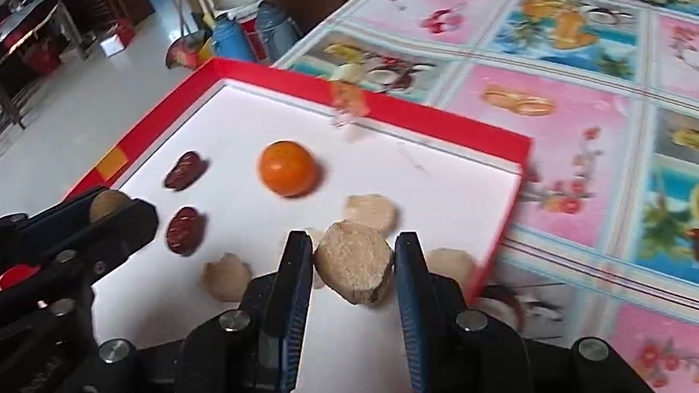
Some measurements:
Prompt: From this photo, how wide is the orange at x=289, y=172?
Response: about 3.5 cm

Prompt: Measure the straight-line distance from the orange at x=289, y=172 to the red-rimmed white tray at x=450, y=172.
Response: about 9.2 cm

